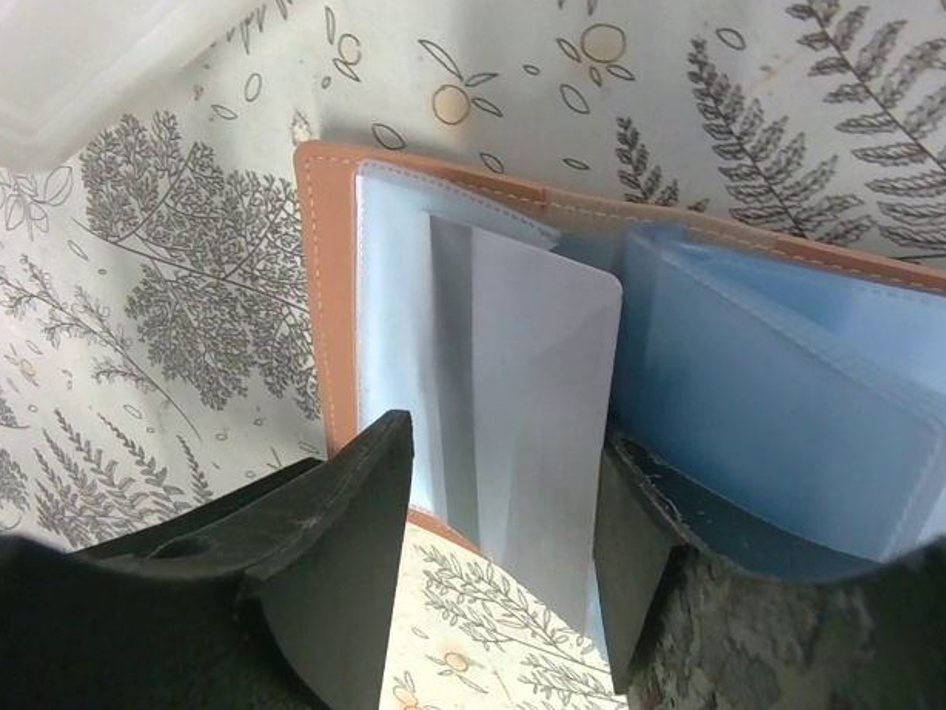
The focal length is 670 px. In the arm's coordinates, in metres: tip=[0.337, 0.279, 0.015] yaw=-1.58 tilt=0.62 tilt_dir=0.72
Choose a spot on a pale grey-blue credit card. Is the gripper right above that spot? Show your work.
Pale grey-blue credit card: at (543, 418)
Where the gripper would land: (497, 429)
Gap right in the picture ~ 0.013 m
Gap up in the picture ~ 0.010 m
Picture right, in the arm's axes = (cos(yaw), sin(yaw)) = (cos(-1.58), sin(-1.58)) = (-0.009, -1.000)
Picture up, in the arm's axes = (-sin(yaw), cos(yaw)) = (1.000, -0.009)
Move = gap right * picture right + gap up * picture up = 0.013 * (-0.009, -1.000) + 0.010 * (1.000, -0.009) = (0.010, -0.013) m
Goal = tip + move = (0.337, 0.279) + (0.010, -0.013) = (0.347, 0.266) m
Length of the move = sqrt(0.010**2 + (-0.013)**2) = 0.016 m
Lined up (within 0.02 m)? 0.016 < 0.02, so yes
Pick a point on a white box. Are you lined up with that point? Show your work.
White box: at (42, 48)
Where the gripper would land: (497, 429)
Gap right in the picture ~ -0.082 m
Gap up in the picture ~ 0.079 m
Picture right, in the arm's axes = (cos(yaw), sin(yaw)) = (cos(-1.58), sin(-1.58)) = (-0.009, -1.000)
Picture up, in the arm's axes = (-sin(yaw), cos(yaw)) = (1.000, -0.009)
Move = gap right * picture right + gap up * picture up = -0.082 * (-0.009, -1.000) + 0.079 * (1.000, -0.009) = (0.080, 0.081) m
Goal = tip + move = (0.337, 0.279) + (0.080, 0.081) = (0.417, 0.360) m
Length of the move = sqrt(0.080**2 + 0.081**2) = 0.114 m
Lined up (within 0.02 m)? 0.114 >= 0.02, so no
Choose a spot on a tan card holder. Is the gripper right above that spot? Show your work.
Tan card holder: at (319, 279)
Where the gripper would land: (497, 429)
Gap right in the picture ~ -0.049 m
Gap up in the picture ~ 0.028 m
Picture right, in the arm's axes = (cos(yaw), sin(yaw)) = (cos(-1.58), sin(-1.58)) = (-0.009, -1.000)
Picture up, in the arm's axes = (-sin(yaw), cos(yaw)) = (1.000, -0.009)
Move = gap right * picture right + gap up * picture up = -0.049 * (-0.009, -1.000) + 0.028 * (1.000, -0.009) = (0.028, 0.049) m
Goal = tip + move = (0.337, 0.279) + (0.028, 0.049) = (0.365, 0.328) m
Length of the move = sqrt(0.028**2 + 0.049**2) = 0.056 m
Lined up (within 0.02 m)? 0.056 >= 0.02, so no
